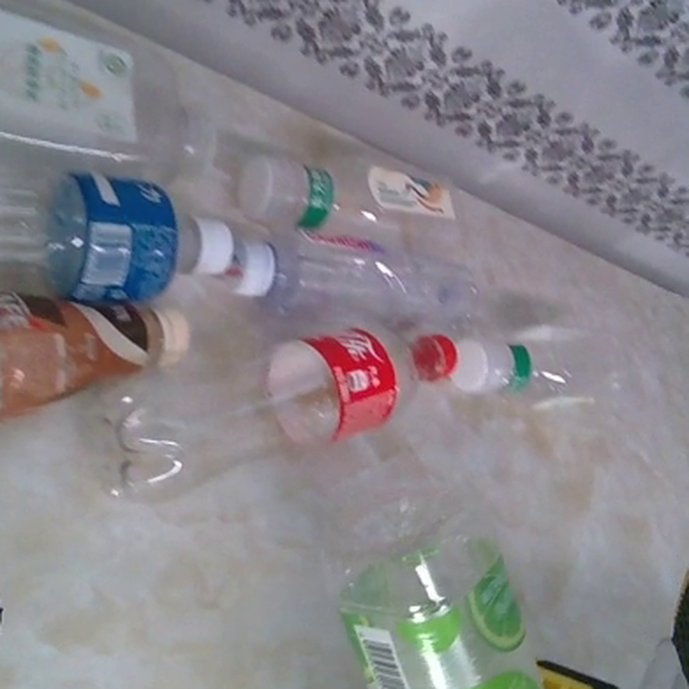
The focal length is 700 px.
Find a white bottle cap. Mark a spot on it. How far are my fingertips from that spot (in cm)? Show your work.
Where the fingertips would meet: pixel (334, 590), depth ≈ 9.4 cm
White bottle cap: pixel (217, 238), depth ≈ 37.9 cm
Forward = object depth - fingertip depth = 37.9 - 9.4 = 28.5 cm
Right of the fingertips ≈ -6.1 cm
Down from the fingertips ≈ -8.8 cm
Total distance = √(forward² + right² + down²) = √(28.5² + (-6.1)² + (-8.8)²) = 30.4 cm
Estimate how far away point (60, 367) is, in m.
0.301
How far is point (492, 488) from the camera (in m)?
0.504
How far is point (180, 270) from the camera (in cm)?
37.5
